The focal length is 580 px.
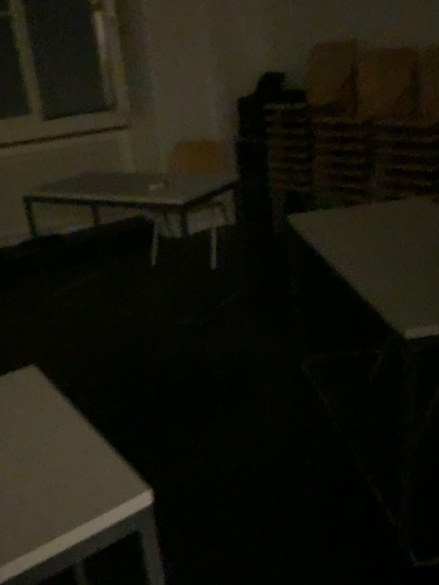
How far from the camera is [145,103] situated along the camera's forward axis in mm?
4690

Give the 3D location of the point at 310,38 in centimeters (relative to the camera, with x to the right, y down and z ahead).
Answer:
(70, -196, 457)

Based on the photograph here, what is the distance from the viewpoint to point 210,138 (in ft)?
15.9

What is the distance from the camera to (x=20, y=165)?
14.9 ft

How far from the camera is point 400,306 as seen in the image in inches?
61.2

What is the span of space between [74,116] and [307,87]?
6.11 feet

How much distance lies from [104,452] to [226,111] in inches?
169

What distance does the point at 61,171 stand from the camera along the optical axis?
471cm

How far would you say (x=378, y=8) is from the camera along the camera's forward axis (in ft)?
13.0

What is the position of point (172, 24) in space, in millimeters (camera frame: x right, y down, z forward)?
(-358, -2031, 4471)

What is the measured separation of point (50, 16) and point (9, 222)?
160cm

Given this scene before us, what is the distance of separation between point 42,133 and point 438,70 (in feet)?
9.55

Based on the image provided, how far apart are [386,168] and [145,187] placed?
1.48 metres

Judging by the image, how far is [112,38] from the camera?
4.62 meters

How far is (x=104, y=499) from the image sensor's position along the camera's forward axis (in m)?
0.96

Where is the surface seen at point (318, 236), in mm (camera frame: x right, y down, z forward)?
(369, -209, 2184)

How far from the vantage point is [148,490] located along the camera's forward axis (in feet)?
3.32
